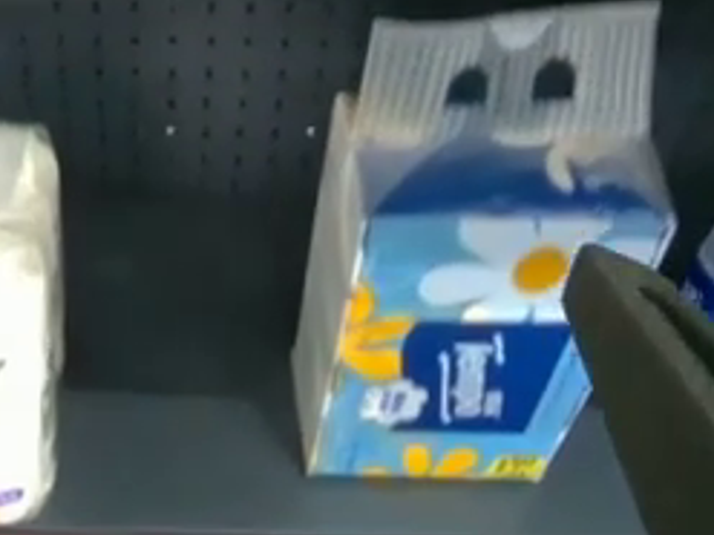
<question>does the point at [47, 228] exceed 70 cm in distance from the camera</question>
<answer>no</answer>
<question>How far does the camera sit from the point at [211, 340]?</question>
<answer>From the lens, the point at [211, 340] is about 61.9 cm away.</answer>
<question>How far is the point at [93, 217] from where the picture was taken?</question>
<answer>The camera is separated from the point at [93, 217] by 67.7 cm.</answer>
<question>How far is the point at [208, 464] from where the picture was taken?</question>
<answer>Along the camera's viewing axis, the point at [208, 464] is 55.1 cm out.</answer>
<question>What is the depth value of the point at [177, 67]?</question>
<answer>Seen from the camera, the point at [177, 67] lies at a depth of 64.1 cm.</answer>
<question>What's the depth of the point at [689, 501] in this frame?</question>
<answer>From the lens, the point at [689, 501] is about 10.9 cm away.</answer>
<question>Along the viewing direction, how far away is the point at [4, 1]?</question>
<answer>The point at [4, 1] sits 58.6 cm from the camera.</answer>
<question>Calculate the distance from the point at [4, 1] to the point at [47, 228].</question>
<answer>From the point at [4, 1] to the point at [47, 228] it is 22.1 cm.</answer>
